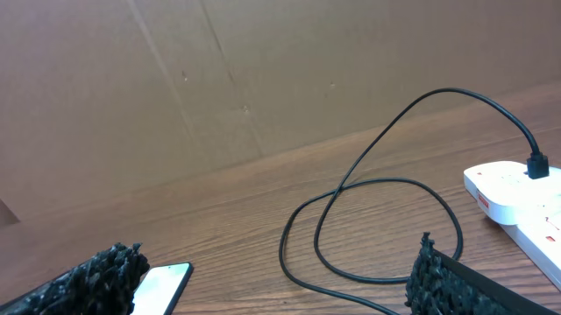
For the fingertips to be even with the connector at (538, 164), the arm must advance 0.156 metres.
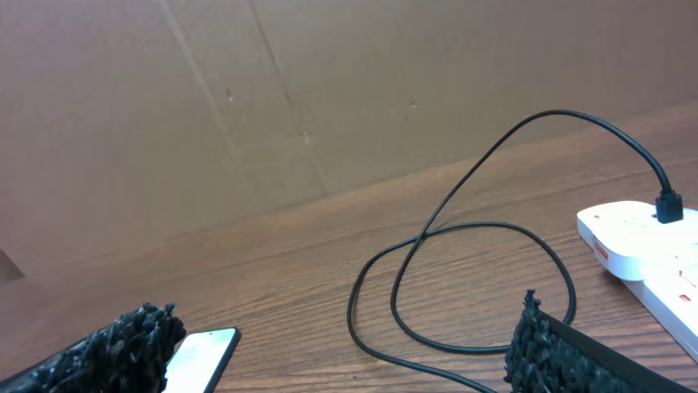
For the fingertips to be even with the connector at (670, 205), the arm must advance 0.156 metres.
